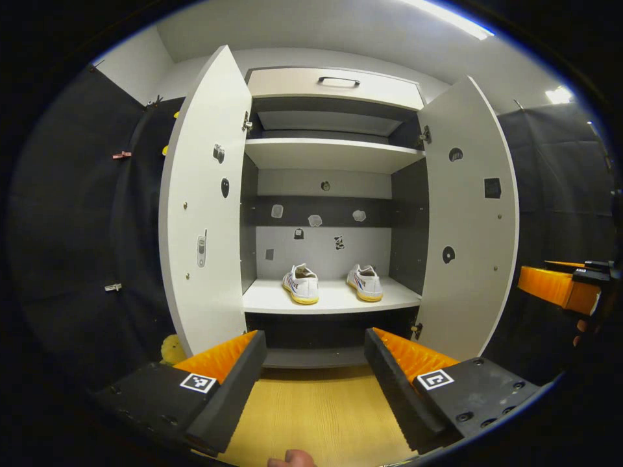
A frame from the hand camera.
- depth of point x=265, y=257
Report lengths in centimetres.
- Depth: 72.1 cm.
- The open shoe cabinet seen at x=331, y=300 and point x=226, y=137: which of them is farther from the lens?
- It would be the open shoe cabinet seen at x=331, y=300.
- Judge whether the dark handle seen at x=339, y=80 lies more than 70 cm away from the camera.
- no
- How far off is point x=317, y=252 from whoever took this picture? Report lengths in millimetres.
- Looks like 733 mm.
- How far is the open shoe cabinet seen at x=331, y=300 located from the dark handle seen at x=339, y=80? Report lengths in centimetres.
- It's about 70.2 cm.
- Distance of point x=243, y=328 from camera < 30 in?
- yes
